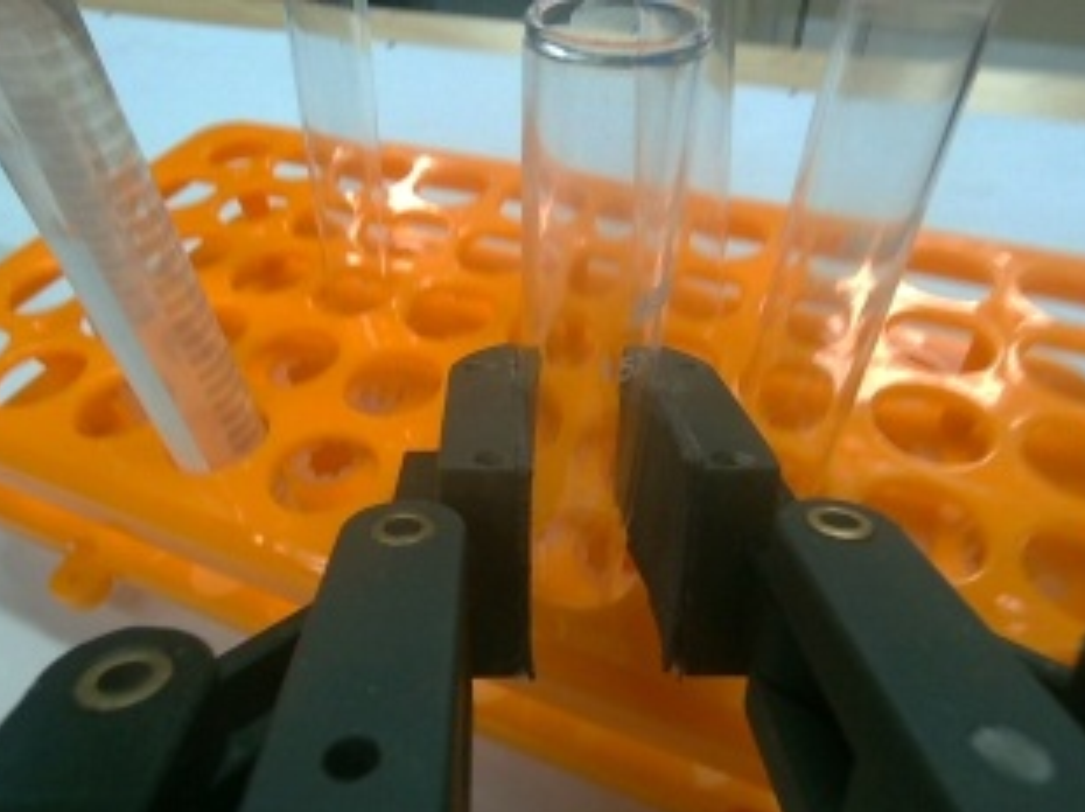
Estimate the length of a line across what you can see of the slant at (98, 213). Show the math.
Physical size ~ 1.6 cm
Endpoints: (47, 244), (152, 182)
Size in the image = sqrt((152 - 47)**2 + (244 - 182)**2) = 122 px
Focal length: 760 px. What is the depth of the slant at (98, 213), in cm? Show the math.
Distance from the camera = focal length * physical size / size in the image = 760 * 1.6 / 122 = 10.0 cm
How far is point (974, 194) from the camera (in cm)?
25.9
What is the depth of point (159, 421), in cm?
12.3
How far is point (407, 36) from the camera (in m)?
0.456
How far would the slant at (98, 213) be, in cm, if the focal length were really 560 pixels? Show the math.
Distance from the camera = focal length * physical size / size in the image = 560 * 1.6 / 122 = 7.3 cm
